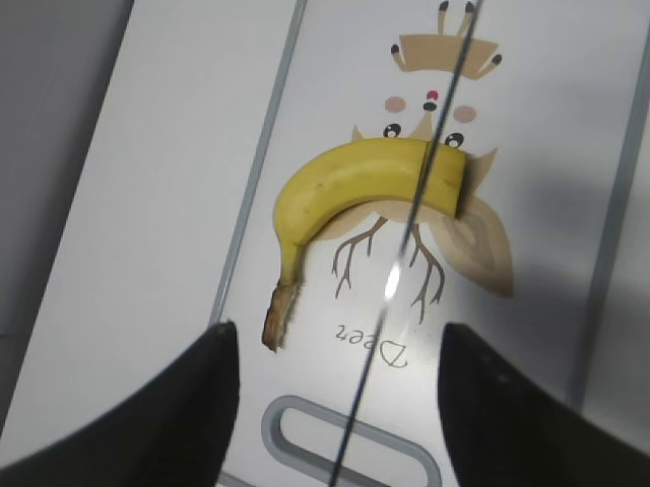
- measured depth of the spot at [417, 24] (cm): 31.7
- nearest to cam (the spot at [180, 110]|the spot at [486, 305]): spot at [486, 305]
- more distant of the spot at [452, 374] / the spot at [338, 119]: spot at [338, 119]
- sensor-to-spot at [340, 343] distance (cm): 30.5
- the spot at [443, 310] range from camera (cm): 28.6
